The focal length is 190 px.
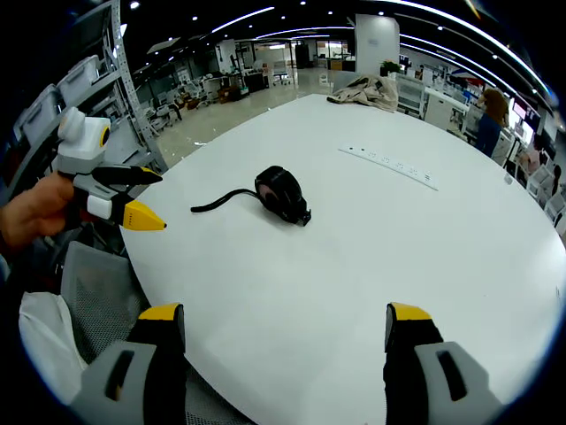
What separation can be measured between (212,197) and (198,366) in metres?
0.347

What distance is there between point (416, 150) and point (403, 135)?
104mm

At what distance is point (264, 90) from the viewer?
434.4 cm

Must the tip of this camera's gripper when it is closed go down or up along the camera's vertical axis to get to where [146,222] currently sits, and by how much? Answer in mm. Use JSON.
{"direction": "up", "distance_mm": 57}

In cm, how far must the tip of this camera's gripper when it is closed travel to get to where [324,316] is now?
13.3

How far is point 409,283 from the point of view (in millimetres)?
236

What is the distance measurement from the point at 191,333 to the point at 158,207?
34.2 centimetres

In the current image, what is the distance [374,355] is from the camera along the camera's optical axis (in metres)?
0.179

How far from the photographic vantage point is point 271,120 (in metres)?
0.680

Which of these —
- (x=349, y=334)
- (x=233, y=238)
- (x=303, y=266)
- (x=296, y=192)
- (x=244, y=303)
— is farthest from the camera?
(x=233, y=238)

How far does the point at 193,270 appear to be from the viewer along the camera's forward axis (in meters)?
0.290

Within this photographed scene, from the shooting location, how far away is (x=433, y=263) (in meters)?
0.248

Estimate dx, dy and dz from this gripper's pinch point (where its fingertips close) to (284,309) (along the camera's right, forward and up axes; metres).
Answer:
(-0.007, 0.114, -0.064)

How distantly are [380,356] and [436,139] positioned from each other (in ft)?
2.643

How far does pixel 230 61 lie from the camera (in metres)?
3.867

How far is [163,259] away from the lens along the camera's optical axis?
1.011 ft

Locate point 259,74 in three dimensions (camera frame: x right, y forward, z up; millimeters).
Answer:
(-748, 4058, 3994)

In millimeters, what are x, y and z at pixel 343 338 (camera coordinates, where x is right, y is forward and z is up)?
(75, 203, -159)

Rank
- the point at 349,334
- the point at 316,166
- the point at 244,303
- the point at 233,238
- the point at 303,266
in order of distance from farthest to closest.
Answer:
the point at 316,166 > the point at 233,238 > the point at 303,266 > the point at 244,303 > the point at 349,334

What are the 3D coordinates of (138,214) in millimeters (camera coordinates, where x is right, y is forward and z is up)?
(-151, 148, 4)

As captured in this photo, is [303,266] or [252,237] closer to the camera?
[303,266]

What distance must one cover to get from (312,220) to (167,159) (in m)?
2.800

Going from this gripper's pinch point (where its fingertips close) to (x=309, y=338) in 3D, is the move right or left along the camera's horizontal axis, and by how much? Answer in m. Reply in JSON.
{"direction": "right", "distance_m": 0.026}

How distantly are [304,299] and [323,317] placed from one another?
3.7 cm

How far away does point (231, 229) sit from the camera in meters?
0.340

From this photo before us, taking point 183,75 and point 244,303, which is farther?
point 183,75

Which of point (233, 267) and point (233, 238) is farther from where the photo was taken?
point (233, 238)
